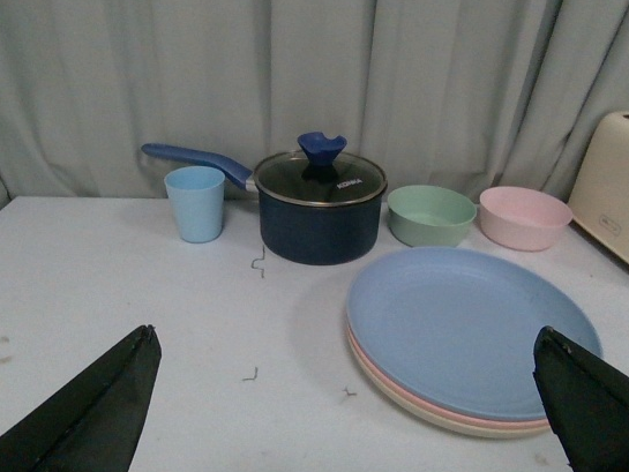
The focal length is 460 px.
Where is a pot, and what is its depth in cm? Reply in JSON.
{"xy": [327, 234], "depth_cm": 54.5}
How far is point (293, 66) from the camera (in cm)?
58.3
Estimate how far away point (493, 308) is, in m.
0.486
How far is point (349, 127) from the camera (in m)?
0.636
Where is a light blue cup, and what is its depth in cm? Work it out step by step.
Position in the image: (194, 186)
Edge pixels: (195, 166), (195, 242)
Apparent size = 242 - 166 = 76 px
Actual size: about 10.2 cm
Distance from the camera = focal length * actual size / apparent size = 460 * 10.2 / 76 = 61.7 cm
